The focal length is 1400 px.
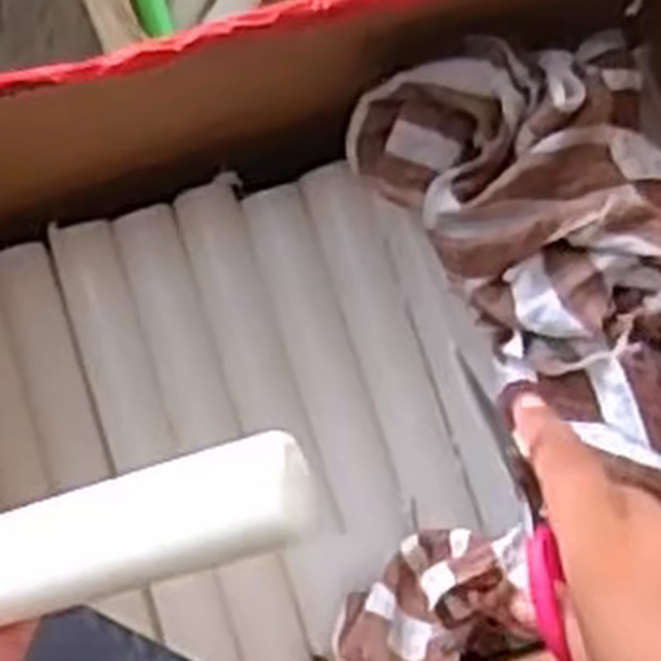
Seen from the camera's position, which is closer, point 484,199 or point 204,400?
point 484,199

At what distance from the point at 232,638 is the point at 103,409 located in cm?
11.4

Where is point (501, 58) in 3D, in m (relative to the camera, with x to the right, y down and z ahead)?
(0.071, -0.112, 0.571)

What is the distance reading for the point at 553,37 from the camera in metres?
0.642

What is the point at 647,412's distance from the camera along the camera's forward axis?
543 mm

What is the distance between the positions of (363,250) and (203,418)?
0.343 feet

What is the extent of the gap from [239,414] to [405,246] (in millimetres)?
107

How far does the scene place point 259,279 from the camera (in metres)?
0.639

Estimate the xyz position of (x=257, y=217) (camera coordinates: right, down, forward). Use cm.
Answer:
(-3.3, -5.2, 64.0)

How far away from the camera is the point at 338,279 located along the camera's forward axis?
2.099 feet

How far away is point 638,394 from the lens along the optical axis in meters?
0.543

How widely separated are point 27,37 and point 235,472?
798mm

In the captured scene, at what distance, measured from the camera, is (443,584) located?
0.546 meters

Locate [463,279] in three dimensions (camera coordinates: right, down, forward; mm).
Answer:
(53, -21, 566)

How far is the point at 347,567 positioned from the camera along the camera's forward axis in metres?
0.626

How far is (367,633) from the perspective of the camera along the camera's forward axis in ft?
1.892

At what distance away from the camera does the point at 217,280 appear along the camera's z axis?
2.097ft

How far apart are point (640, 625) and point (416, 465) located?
0.238m

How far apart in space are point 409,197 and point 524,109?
0.059 metres
